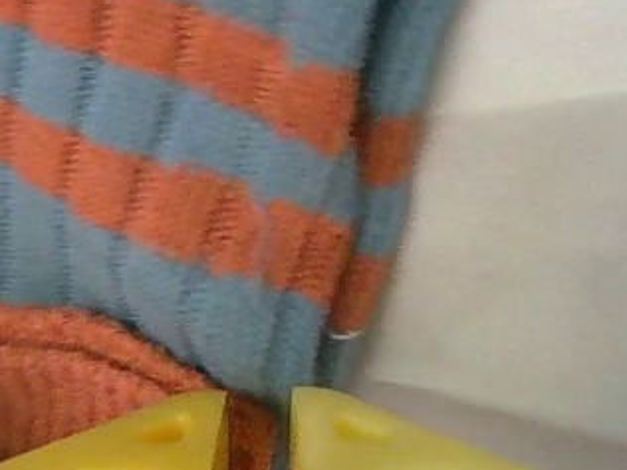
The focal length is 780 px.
nearer to lens (the surface at (94, 459) / the surface at (40, 147)):
the surface at (94, 459)
the surface at (161, 459) range from camera:
0.075 meters
camera range to the surface at (318, 84):
0.078 meters
the surface at (447, 167) range from camera:
0.088 meters
point-to-point distance the surface at (493, 155)–the surface at (447, 167):
0.005 meters
the surface at (334, 96) distance from viewpoint:
0.078 meters
the surface at (318, 84) to the surface at (94, 459) dist:
0.042 meters
